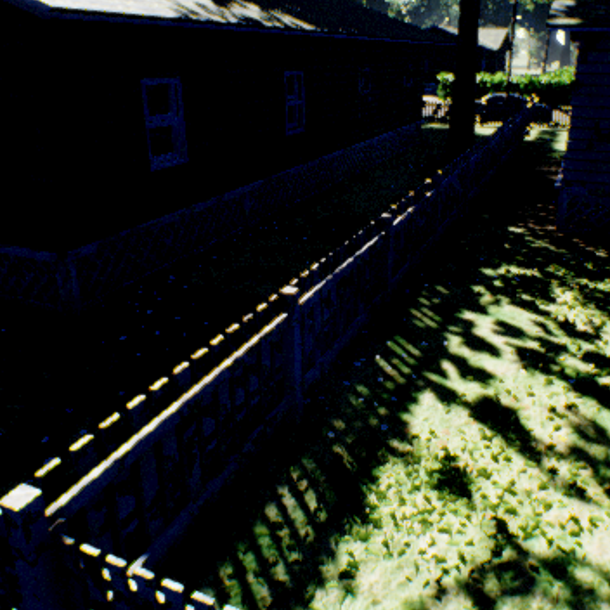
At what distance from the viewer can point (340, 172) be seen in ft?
58.1

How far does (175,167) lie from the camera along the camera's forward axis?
418 inches

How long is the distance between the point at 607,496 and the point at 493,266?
6106 mm

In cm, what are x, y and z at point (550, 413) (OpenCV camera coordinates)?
(290, 125, 645)

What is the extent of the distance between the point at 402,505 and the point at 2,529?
3.21 m

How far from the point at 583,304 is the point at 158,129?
1562cm

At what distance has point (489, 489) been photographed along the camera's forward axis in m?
5.45

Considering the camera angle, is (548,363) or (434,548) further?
(548,363)

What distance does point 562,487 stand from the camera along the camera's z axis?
5413 millimetres

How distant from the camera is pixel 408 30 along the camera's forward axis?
66.7ft

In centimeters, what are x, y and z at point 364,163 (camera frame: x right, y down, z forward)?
(220, -517, 1954)

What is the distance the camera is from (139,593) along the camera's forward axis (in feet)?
11.1

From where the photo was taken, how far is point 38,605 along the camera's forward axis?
143 inches

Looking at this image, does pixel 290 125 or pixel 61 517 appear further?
pixel 290 125

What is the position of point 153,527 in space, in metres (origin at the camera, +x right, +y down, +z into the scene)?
(-1.15, 1.69, 4.64)

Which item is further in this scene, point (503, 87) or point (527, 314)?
point (503, 87)

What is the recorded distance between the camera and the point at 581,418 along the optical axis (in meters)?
6.34

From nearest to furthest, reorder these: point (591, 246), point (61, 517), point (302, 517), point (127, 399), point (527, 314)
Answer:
point (61, 517) → point (302, 517) → point (127, 399) → point (527, 314) → point (591, 246)

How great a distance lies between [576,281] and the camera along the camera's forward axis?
9896 millimetres

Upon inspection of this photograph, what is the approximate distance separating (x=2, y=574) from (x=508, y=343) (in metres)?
6.39

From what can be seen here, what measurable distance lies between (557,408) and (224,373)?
4.05 meters

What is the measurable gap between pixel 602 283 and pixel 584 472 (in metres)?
5.40

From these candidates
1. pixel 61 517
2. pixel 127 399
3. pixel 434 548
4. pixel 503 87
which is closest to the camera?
pixel 61 517
